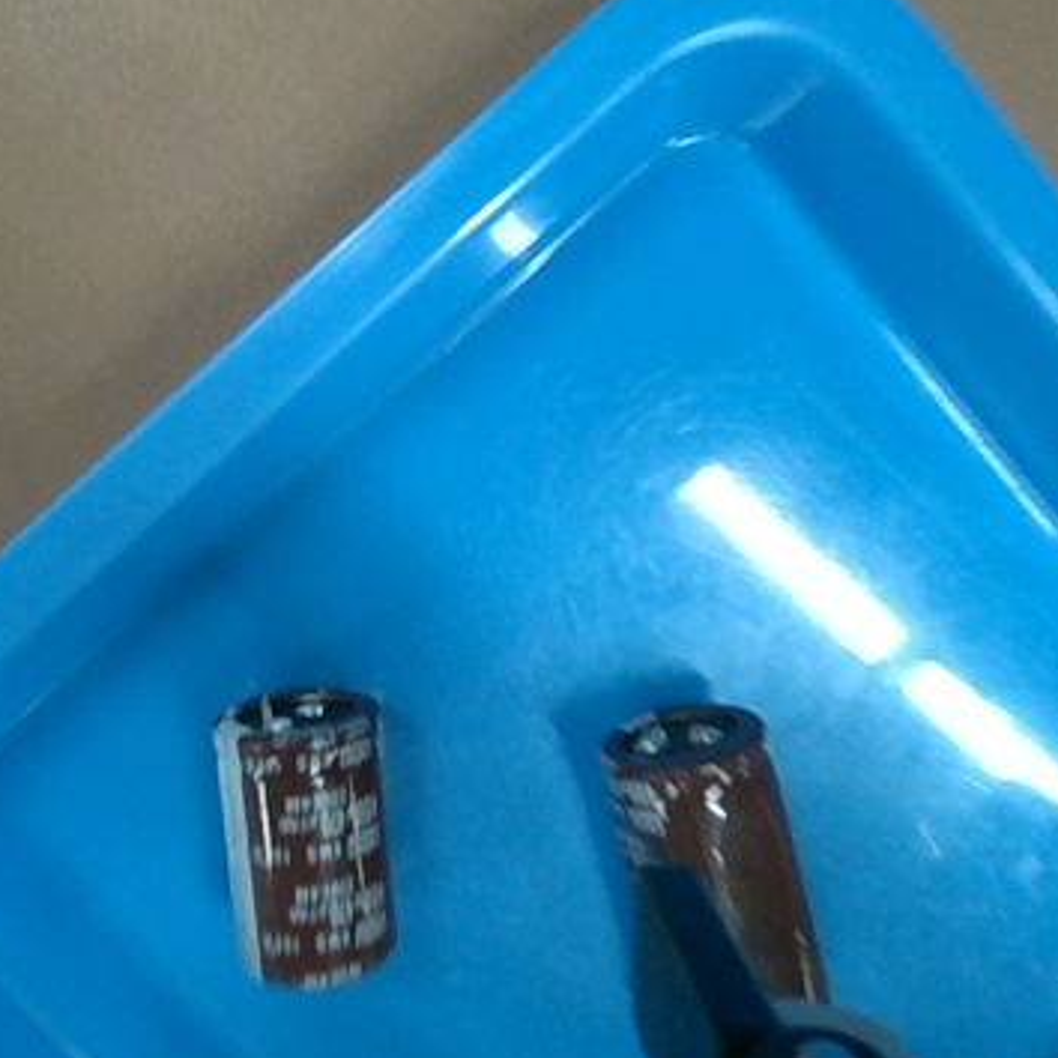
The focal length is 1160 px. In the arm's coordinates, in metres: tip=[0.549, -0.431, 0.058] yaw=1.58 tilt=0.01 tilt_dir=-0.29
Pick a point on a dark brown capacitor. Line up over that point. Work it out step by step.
Dark brown capacitor: at (297, 754)
Spot straight below the gripper: (312, 833)
Gap right in the picture ≈ -0.002 m
Gap up in the picture ≈ 0.014 m
Picture right, in the arm's axes = (cos(yaw), sin(yaw)) = (cos(1.58), sin(1.58)) = (-0.009, 1.000)
Picture up, in the arm's axes = (-sin(yaw), cos(yaw)) = (-1.000, -0.009)
Move = gap right × picture right + gap up × picture up = -0.002 × (-0.009, 1.000) + 0.014 × (-1.000, -0.009) = (-0.014, -0.002) m
New position = tip + move = (0.549, -0.431) + (-0.014, -0.002) = (0.535, -0.433) m
Length of the move = √((-0.014)² + (-0.002)²) = 0.014 m
Lined up already (within 0.02 m)? 0.014 < 0.02, so yes
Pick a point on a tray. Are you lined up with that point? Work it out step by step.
Tray: at (730, 381)
Spot straight below the gripper: (312, 833)
Gap right in the picture ≈ 0.079 m
Gap up in the picture ≈ 0.076 m
Picture right, in the arm's axes = (cos(yaw), sin(yaw)) = (cos(1.58), sin(1.58)) = (-0.009, 1.000)
Picture up, in the arm's axes = (-sin(yaw), cos(yaw)) = (-1.000, -0.009)
Move = gap right × picture right + gap up × picture up = 0.079 × (-0.009, 1.000) + 0.076 × (-1.000, -0.009) = (-0.077, 0.078) m
New position = tip + move = (0.549, -0.431) + (-0.077, 0.078) = (0.472, -0.353) m
Length of the move = √((-0.077)² + 0.078²) = 0.110 m
Lined up (within 0.02 m)? 0.110 ≥ 0.02, so no
